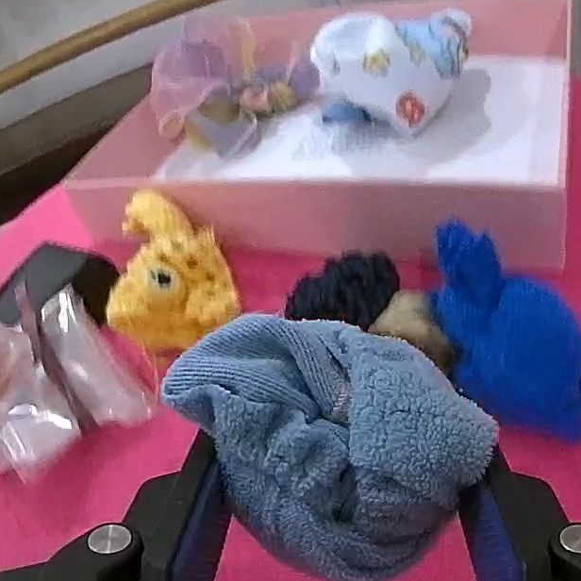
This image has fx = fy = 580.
**Question:** What would you say the width of the light blue fleece cloth near column 340, row 439 is, in cm? Round it.
**Answer:** 5

**Question:** Check which of the pink box and the light blue fleece cloth near column 340, row 439 is farther from the camera.
**Answer:** pink box

**Question:** Camera distance of the printed white cloth near column 396, row 72, in cm? Round it.
**Answer:** 30

